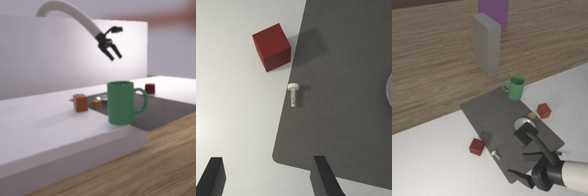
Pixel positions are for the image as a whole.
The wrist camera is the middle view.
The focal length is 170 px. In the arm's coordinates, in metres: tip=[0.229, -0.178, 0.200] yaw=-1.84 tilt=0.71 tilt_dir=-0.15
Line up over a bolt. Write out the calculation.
Bolt: pixel (293, 89)
Where the gripper would land if it went straight down: (278, 156)
Error right in the picture ≈ 0.027 m
Error up in the picture ≈ 0.108 m
Picture right, in the arm's axes = (cos(yaw), sin(yaw)) = (cos(-1.84), sin(-1.84)) = (-0.266, -0.964)
Picture up, in the arm's axes = (-sin(yaw), cos(yaw)) = (0.964, -0.266)
Move = error right × picture right + error up × picture up = 0.027 × (-0.266, -0.964) + 0.108 × (0.964, -0.266) = (0.097, -0.055) m
Goal = tip + move = (0.229, -0.178) + (0.097, -0.055) = (0.326, -0.233) m
Distance to move = √(0.097² + (-0.055)²) = 0.112 m
Lined up to begin with (within 0.02 m)? 0.112 ≥ 0.02, so no
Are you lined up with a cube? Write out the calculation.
Cube: pixel (273, 47)
Where the gripper would land if it went straight down: (278, 156)
Error right in the picture ≈ -0.002 m
Error up in the picture ≈ 0.165 m
Picture right, in the arm's axes = (cos(yaw), sin(yaw)) = (cos(-1.84), sin(-1.84)) = (-0.266, -0.964)
Picture up, in the arm's axes = (-sin(yaw), cos(yaw)) = (0.964, -0.266)
Move = error right × picture right + error up × picture up = -0.002 × (-0.266, -0.964) + 0.165 × (0.964, -0.266) = (0.160, -0.042) m
Goal = tip + move = (0.229, -0.178) + (0.160, -0.042) = (0.389, -0.220) m
Distance to move = √(0.160² + (-0.042)²) = 0.165 m
Lined up (within 0.02 m)? 0.165 ≥ 0.02, so no
